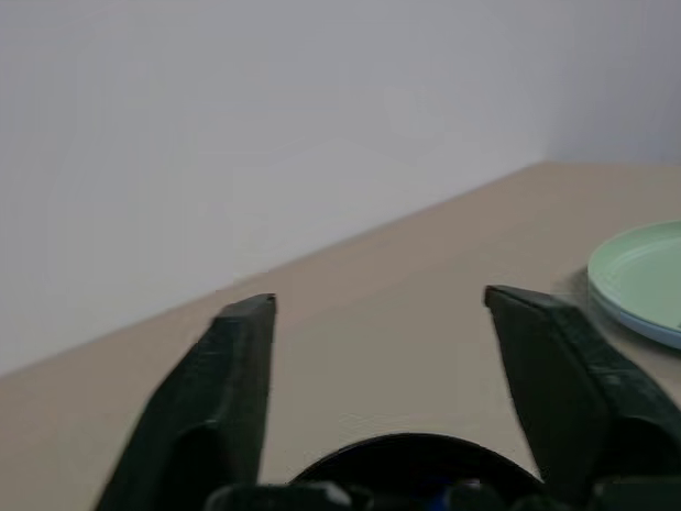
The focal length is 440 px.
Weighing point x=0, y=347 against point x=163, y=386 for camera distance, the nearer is point x=163, y=386.
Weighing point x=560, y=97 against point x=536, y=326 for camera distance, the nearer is point x=536, y=326.
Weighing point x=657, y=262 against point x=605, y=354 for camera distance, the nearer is point x=605, y=354.
